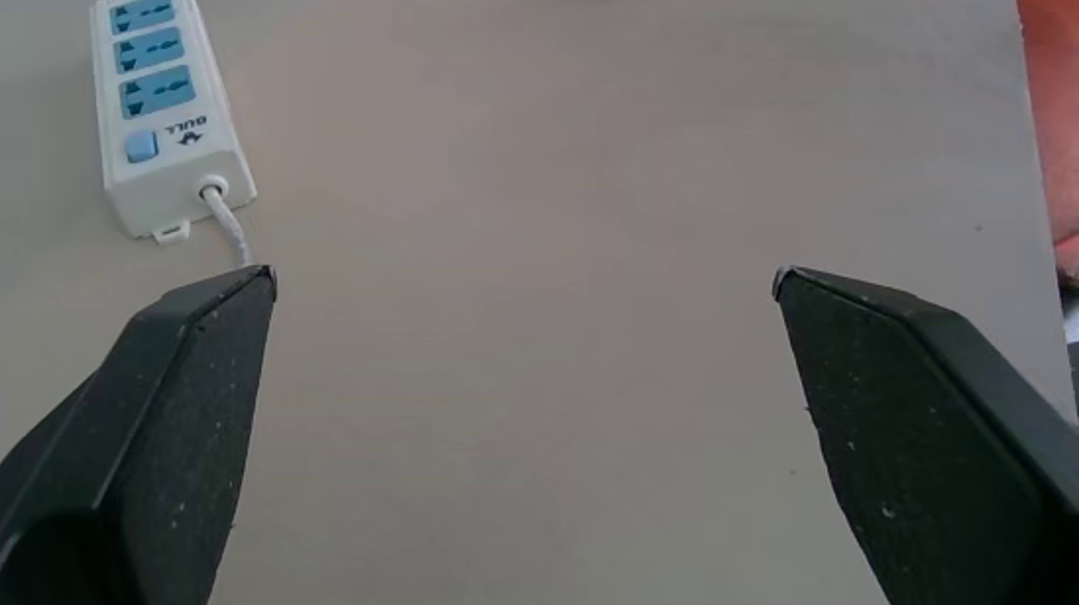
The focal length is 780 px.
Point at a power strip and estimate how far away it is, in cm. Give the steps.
Position in the image: (160, 103)
Endpoints: (100, 133), (224, 94)
Size in pixels = √((224 - 100)² + (133 - 94)²) = 130 px
True size ≈ 5.4 cm
Distance = focal length × true size / size in pixels = 780 × 5.4 / 130 = 32.4 cm
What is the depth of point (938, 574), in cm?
7.0
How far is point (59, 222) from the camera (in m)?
0.34
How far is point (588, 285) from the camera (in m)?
0.28
